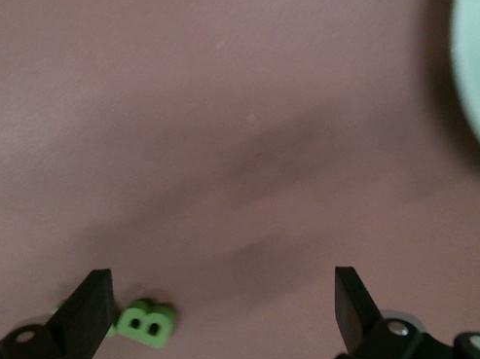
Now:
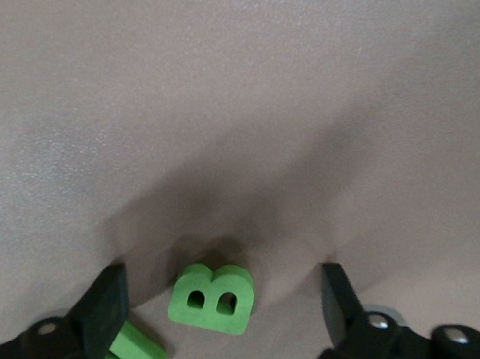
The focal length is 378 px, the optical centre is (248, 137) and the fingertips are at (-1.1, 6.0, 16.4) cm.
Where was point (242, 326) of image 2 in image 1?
[162, 343]
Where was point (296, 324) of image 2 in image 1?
[202, 343]
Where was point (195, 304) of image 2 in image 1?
[134, 326]
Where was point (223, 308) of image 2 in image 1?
[151, 332]
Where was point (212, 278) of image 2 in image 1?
[147, 313]
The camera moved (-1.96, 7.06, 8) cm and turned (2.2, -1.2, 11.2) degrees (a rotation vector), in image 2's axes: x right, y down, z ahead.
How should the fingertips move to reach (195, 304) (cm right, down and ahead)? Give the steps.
In image 1: (134, 326)
Lens distortion: small
Corrected for the turn = (134, 326) rotated by (-2.2, 1.2, -11.2) degrees = (181, 362)
Shift in y = 362 − 304 = 58 px
Pixels from centre = 362 − 137 = 225 px
Depth = (focal length × move down − pixels from centre × move ahead) ÷ shift = (378 × 7.06 − 225 × 8) ÷ 58 = (2668.68 − 1800) ÷ 58 = 868.68 ÷ 58 = 15.0 cm
Right of the camera = (x − centre x) × depth ÷ focal length = (195 − 248) × 15.0 ÷ 378 = -2.1 cm
Down from the camera = (y − centre y) × depth ÷ focal length = (304 − 137) × 15.0 ÷ 378 = 6.6 cm
From the fingertips = (right, down, depth) − fingertips = (-2.1, 6.6, 15.0) − (-1.1, 6.0, 16.4) = (-1.0, 0.6, -1.4) cm
Between the fingers? yes
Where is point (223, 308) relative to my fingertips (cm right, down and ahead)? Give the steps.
In image 1: (151, 332)
Lens distortion: small
Corrected for the turn = (151, 332) rotated by (-2.2, 1.2, -11.2) degrees = (199, 365)
Shift in y = 365 − 308 = 57 px
Pixels from centre = 365 − 137 = 228 px
Depth = (focal length × move down − pixels from centre × move ahead) ÷ shift = (378 × 7.06 − 228 × 8) ÷ 57 = (2668.68 − 1824) ÷ 57 = 844.68 ÷ 57 = 14.8 cm
Right of the camera = (x − centre x) × depth ÷ focal length = (223 − 248) × 14.8 ÷ 378 = -1.0 cm
Down from the camera = (y − centre y) × depth ÷ focal length = (308 − 137) × 14.8 ÷ 378 = 6.7 cm
From the fingertips = (right, down, depth) − fingertips = (-1.0, 6.7, 14.8) − (-1.1, 6.0, 16.4) = (0.1, 0.7, -1.6) cm
Between the fingers? yes
